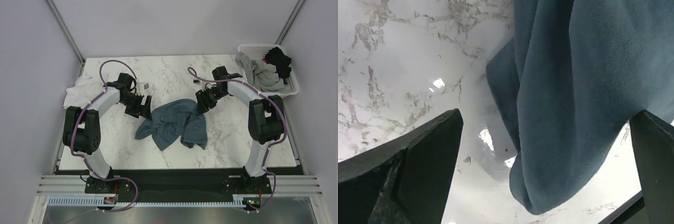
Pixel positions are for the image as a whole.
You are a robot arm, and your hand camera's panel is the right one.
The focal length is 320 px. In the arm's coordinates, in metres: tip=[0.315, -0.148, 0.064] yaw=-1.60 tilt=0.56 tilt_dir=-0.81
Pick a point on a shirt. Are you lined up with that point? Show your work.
Shirt: at (624, 25)
Where the gripper would land: (526, 91)
Offset right in the image ≈ 0.030 m
Offset up in the image ≈ 0.043 m
Image right, in the arm's axes = (cos(yaw), sin(yaw)) = (cos(-1.60), sin(-1.60)) = (-0.029, -1.000)
Image up, in the arm's axes = (-sin(yaw), cos(yaw)) = (1.000, -0.029)
Move = offset right × image right + offset up × image up = 0.030 × (-0.029, -1.000) + 0.043 × (1.000, -0.029) = (0.042, -0.031) m
Goal = tip + move = (0.315, -0.148) + (0.042, -0.031) = (0.357, -0.179) m
Distance to move = √(0.042² + (-0.031)²) = 0.052 m
Lined up (within 0.02 m)? 0.052 ≥ 0.02, so no
